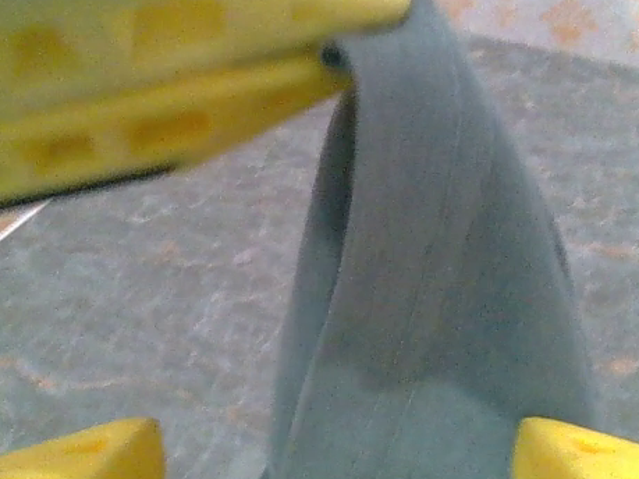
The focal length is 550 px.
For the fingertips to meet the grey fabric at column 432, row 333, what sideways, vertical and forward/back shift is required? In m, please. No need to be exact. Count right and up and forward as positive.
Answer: (0.01, 0.02, 0.00)
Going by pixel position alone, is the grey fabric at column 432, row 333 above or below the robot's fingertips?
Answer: above
